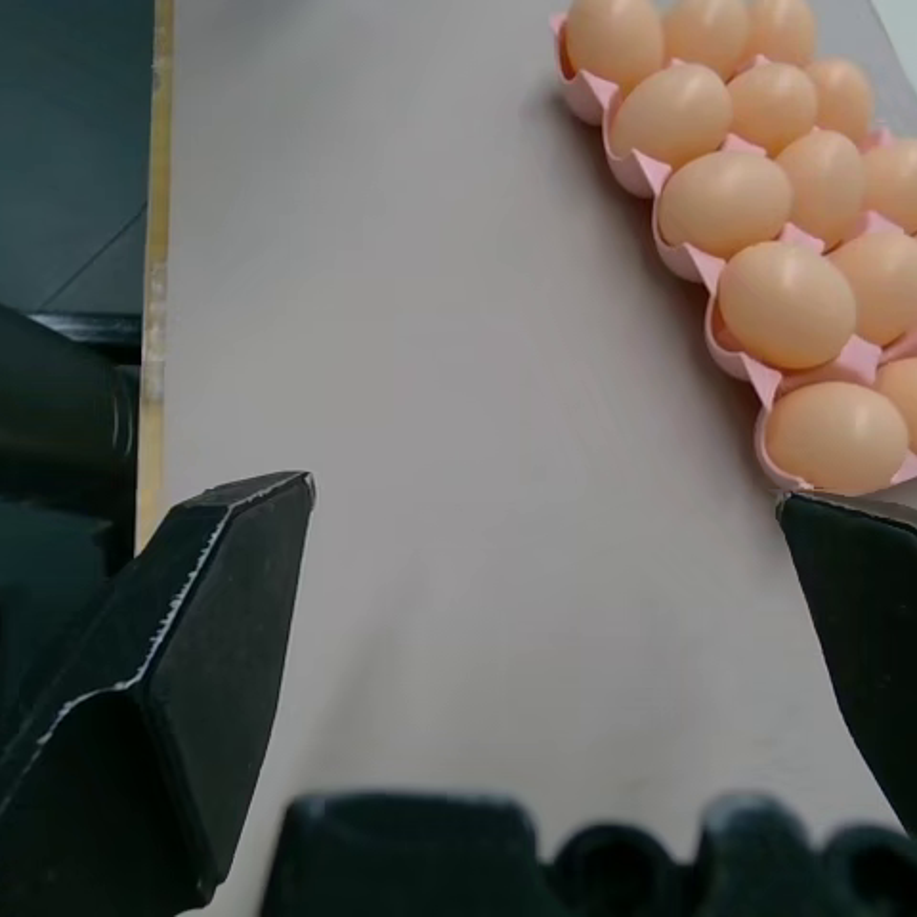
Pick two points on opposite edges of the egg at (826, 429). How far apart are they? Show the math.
Real span: about 4.3 cm
Opposite edges: (776, 404), (901, 467)
Apparent span = sqrt((901 - 776)^2 + (467 - 404)^2) = 140 px
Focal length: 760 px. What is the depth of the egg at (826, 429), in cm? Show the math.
Distance = focal length * real span / apparent span = 760 * 4.3 / 140 = 23.3 cm
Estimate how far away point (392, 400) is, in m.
0.246
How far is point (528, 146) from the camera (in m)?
0.314
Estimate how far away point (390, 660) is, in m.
0.209
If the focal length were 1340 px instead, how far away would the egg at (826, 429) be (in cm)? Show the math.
Distance = focal length * real span / apparent span = 1340 * 4.3 / 140 = 41.2 cm
